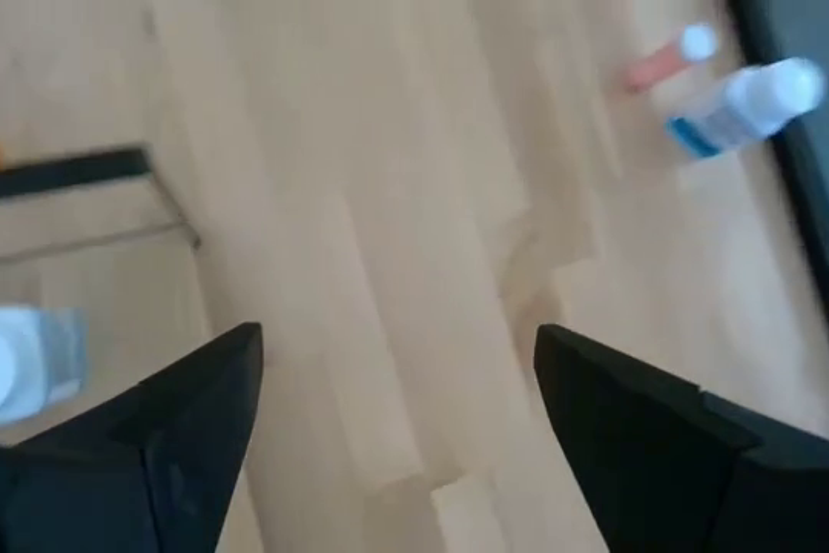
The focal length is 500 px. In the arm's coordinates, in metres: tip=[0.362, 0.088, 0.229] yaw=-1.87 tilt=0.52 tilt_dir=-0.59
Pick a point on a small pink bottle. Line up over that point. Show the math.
Small pink bottle: at (693, 46)
Where the gripper would land: (306, 347)
Offset right in the picture ≈ 0.271 m
Offset up in the picture ≈ 0.213 m
Picture right, in the arm's axes = (cos(yaw), sin(yaw)) = (cos(-1.87), sin(-1.87)) = (-0.295, -0.956)
Picture up, in the arm's axes = (-sin(yaw), cos(yaw)) = (0.956, -0.295)
Move = offset right * picture right + offset up * picture up = 0.271 * (-0.295, -0.956) + 0.213 * (0.956, -0.295) = (0.124, -0.322) m
Target = tip + move = (0.362, 0.088) + (0.124, -0.322) = (0.486, -0.234) m
Length of the move = sqrt(0.124^2 + (-0.322)^2) = 0.345 m
Lined up to begin with (within 0.02 m)? 0.345 >= 0.02, so no
